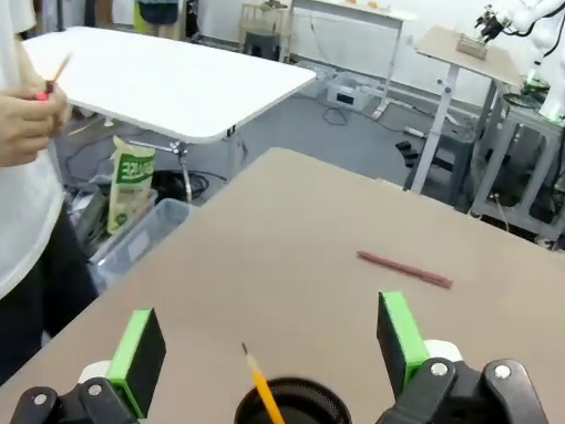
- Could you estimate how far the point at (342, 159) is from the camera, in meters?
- 2.703 m
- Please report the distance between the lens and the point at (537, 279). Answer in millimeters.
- 555 mm
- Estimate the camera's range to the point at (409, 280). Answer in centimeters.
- 52.8 cm
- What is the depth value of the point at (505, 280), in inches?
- 21.5 in
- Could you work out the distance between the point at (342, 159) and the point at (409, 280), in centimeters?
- 223.3 cm
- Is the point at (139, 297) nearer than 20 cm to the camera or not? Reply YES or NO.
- NO
